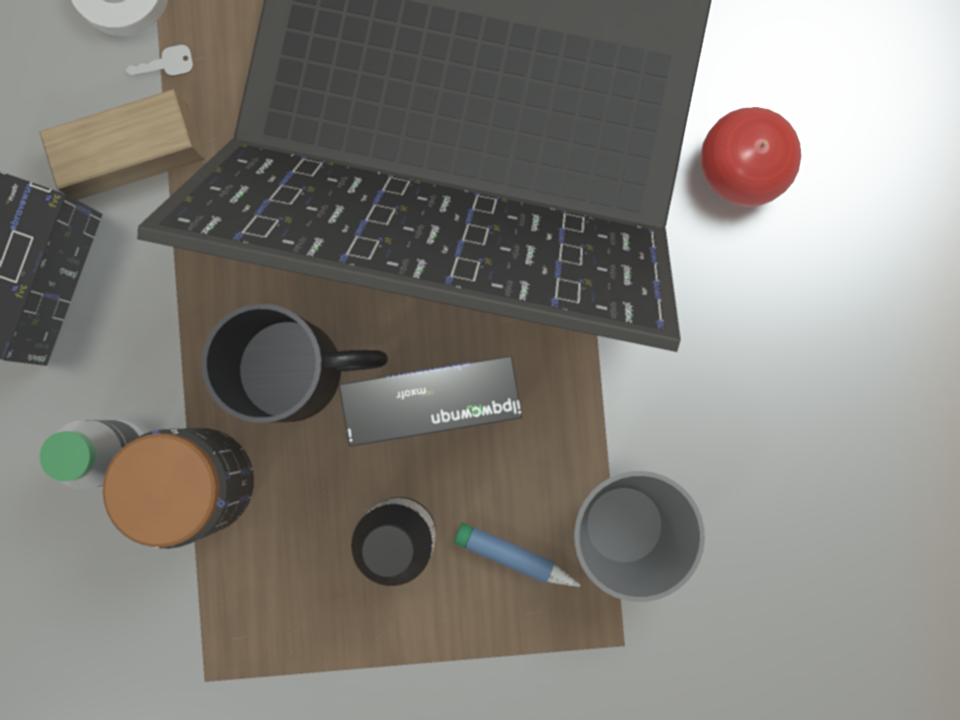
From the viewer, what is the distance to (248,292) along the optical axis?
32.72 inches

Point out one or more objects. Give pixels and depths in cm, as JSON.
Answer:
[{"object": "block", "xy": [122, 145], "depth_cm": 79.3}, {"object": "jar", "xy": [177, 486], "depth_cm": 70.8}]

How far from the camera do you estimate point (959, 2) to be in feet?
2.765

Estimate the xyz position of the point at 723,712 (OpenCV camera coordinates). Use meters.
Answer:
(0.166, 0.240, 0.819)

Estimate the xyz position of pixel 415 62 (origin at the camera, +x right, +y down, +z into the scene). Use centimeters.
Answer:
(-4.4, -20.4, 82.6)

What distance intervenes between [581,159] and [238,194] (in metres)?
0.239

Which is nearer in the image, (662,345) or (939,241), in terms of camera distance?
(662,345)

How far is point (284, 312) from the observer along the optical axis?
722mm

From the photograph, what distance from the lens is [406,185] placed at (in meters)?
0.801

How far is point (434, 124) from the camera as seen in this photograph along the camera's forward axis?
825mm

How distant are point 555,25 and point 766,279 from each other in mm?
228

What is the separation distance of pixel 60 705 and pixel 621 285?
0.475 meters

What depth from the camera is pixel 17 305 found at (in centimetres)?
75.6

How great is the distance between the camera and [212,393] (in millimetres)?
720

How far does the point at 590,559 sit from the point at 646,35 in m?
0.359

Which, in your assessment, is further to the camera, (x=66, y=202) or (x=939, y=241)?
(x=939, y=241)

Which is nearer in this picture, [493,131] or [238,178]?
[238,178]

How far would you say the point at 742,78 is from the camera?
840 millimetres
